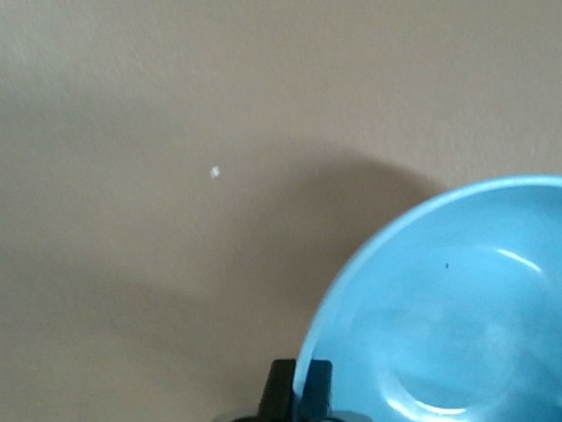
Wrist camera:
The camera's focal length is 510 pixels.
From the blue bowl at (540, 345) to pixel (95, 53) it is 19.9cm.
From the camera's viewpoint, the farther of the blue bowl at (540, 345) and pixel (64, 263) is pixel (64, 263).
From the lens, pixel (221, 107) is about 20.6cm away.
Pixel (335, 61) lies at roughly 20.5cm from the camera.
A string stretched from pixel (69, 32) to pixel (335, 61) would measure 10.2cm.
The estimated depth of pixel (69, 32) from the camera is 20.2cm.
